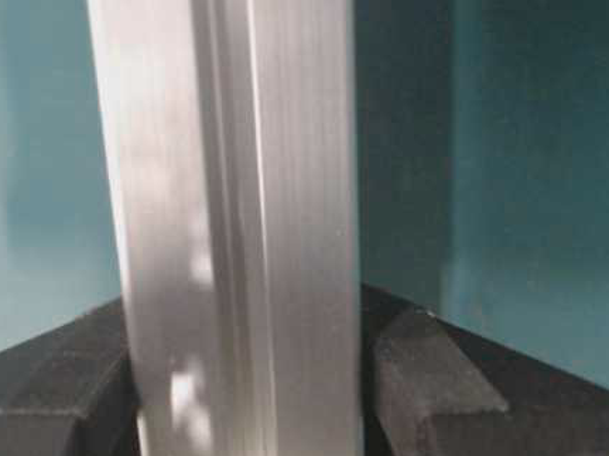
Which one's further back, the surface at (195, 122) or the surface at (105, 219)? It would be the surface at (105, 219).
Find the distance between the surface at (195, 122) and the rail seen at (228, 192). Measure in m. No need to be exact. Roughly 0.01 m.
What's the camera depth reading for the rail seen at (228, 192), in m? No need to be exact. 0.11 m from the camera.
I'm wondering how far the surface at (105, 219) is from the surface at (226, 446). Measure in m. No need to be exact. Somewhere around 0.06 m.
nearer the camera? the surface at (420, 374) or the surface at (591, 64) Closer: the surface at (420, 374)
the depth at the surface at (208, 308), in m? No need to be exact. About 0.11 m.
